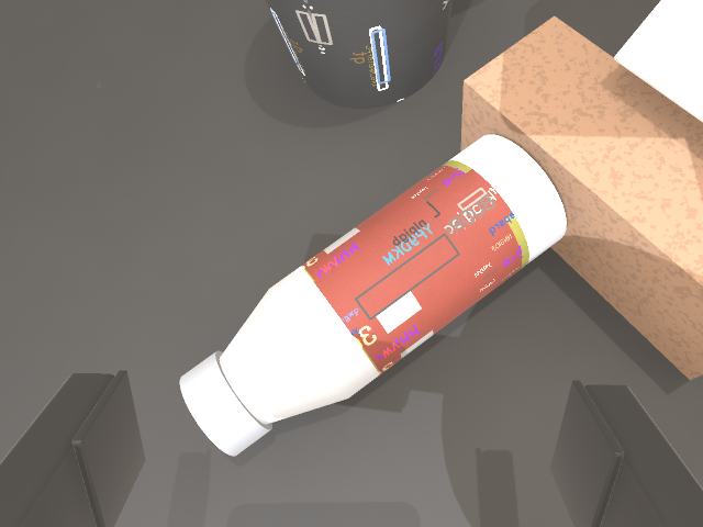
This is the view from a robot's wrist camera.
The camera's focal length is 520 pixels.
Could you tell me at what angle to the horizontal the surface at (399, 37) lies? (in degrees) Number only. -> 86
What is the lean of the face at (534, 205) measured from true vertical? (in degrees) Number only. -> 52
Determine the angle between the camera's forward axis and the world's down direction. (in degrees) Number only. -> 25
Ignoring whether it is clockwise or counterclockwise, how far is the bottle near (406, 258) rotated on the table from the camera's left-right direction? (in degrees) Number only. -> 35
